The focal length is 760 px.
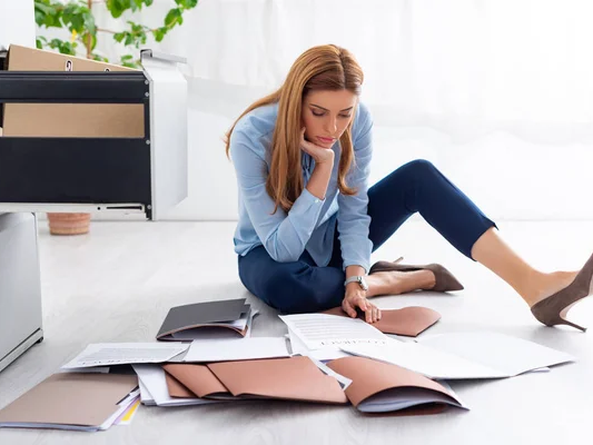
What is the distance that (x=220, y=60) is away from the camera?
377 centimetres

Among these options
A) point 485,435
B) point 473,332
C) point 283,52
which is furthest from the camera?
point 283,52

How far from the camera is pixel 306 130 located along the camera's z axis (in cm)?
196

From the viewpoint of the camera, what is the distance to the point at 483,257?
2.07m

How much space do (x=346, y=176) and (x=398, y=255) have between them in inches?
36.2

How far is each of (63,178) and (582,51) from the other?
3109 millimetres

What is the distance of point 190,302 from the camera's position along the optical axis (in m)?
2.31

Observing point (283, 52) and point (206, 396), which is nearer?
point (206, 396)

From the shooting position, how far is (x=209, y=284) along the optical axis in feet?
8.32

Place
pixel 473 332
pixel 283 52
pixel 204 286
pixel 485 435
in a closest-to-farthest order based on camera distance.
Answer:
pixel 485 435, pixel 473 332, pixel 204 286, pixel 283 52

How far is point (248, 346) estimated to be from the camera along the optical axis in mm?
1731

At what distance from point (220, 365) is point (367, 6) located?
261 cm

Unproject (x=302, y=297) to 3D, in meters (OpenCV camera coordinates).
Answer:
(0.02, 0.20, 2.05)

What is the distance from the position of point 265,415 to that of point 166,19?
2.30 meters

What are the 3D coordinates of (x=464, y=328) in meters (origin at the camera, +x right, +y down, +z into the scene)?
(0.45, 0.28, 2.03)

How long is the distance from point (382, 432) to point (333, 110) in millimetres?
805

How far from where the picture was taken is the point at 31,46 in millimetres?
1982

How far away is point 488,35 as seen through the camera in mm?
3811

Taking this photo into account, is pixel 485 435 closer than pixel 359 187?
Yes

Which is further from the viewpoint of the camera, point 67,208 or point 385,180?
point 385,180

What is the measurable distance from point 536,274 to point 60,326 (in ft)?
4.21

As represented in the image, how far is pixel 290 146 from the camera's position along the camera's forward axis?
1.95 meters

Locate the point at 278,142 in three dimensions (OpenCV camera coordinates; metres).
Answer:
(-0.05, -0.21, 1.97)
